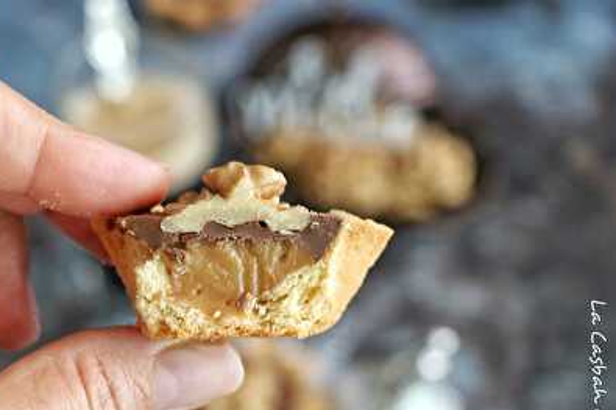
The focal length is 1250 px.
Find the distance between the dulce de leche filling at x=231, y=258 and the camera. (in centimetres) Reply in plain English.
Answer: The camera is 24.9cm from the dulce de leche filling at x=231, y=258.
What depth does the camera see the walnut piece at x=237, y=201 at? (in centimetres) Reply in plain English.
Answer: 25.3cm or so.
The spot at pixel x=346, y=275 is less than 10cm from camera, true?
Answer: Nope
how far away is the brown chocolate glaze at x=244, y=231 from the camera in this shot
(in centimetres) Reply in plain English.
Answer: I'd say 24.8cm.
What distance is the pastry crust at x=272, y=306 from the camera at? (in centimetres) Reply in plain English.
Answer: I'd say 25.0cm.
